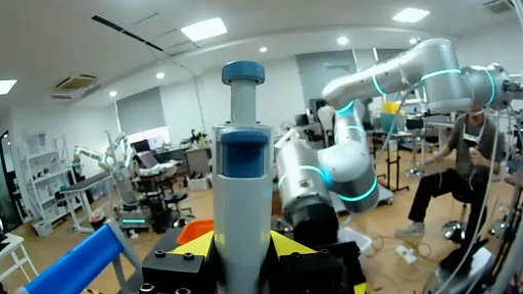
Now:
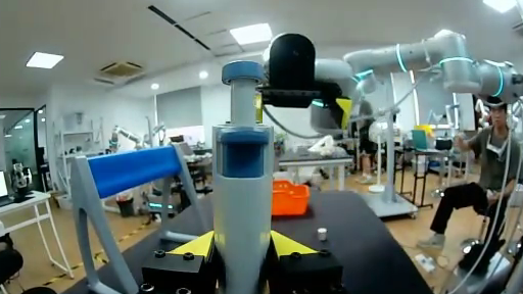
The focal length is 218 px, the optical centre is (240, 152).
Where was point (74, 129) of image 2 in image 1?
[38, 151]
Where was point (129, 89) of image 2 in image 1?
[87, 100]
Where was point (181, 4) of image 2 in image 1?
[126, 10]
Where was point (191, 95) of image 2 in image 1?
[151, 97]
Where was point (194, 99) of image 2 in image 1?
[154, 100]
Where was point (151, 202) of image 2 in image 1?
[124, 218]
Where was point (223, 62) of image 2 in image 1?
[178, 61]
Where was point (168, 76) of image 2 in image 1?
[124, 81]
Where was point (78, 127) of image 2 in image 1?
[42, 148]
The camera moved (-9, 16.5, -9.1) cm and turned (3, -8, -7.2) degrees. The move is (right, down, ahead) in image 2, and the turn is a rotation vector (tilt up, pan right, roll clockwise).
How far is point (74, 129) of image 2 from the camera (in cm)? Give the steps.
Match in image 1: (38, 151)
Lens distortion: too large to triangulate
Depth by eye ≈ 363.9 cm
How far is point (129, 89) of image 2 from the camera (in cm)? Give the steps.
Match in image 1: (87, 100)
Lens distortion: too large to triangulate
Depth by eye ≈ 491.4 cm
